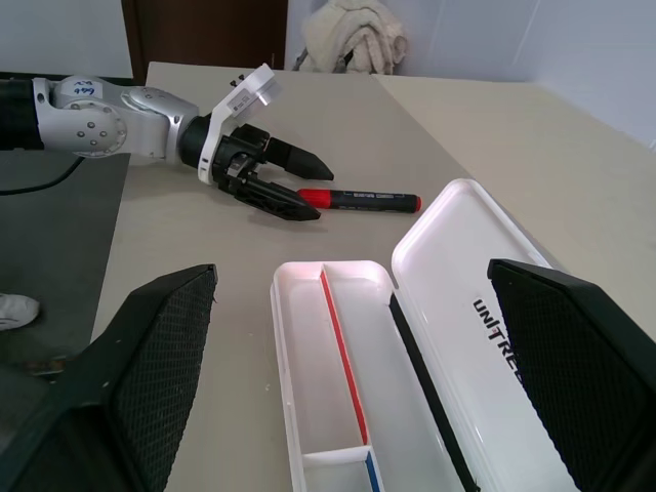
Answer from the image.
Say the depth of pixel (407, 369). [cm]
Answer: Roughly 26.5 centimetres.
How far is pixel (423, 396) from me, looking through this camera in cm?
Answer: Roughly 25.1 centimetres.
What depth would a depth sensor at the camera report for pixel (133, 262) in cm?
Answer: Roughly 31.5 centimetres.
